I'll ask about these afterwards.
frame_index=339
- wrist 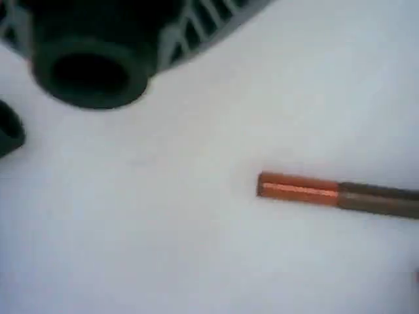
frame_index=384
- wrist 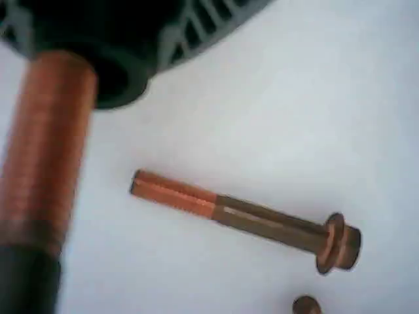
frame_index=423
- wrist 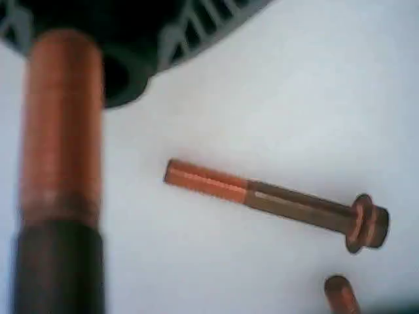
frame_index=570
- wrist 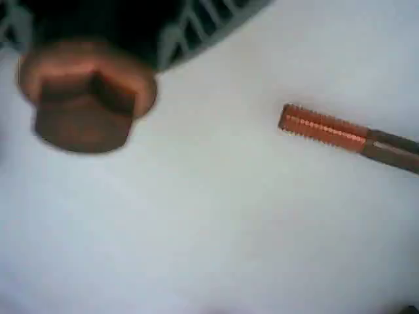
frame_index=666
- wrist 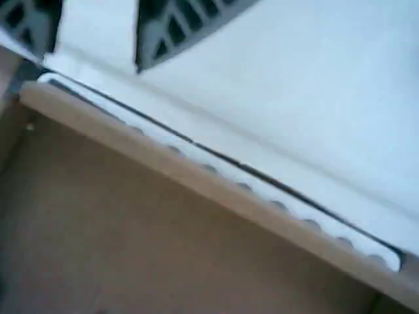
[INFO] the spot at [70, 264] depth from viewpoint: 9.5 inches
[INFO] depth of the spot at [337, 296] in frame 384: 7.1 inches
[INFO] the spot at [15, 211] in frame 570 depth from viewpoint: 8.3 inches
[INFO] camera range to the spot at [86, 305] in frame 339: 7.7 inches
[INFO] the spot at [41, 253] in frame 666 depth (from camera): 9.6 inches
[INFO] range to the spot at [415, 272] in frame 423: 7.9 inches
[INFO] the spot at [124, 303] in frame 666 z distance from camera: 9.3 inches
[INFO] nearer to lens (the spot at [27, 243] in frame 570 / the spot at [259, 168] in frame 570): The spot at [27, 243] in frame 570
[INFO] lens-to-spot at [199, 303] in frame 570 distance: 7.8 inches
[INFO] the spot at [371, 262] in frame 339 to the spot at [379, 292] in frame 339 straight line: 0.8 inches
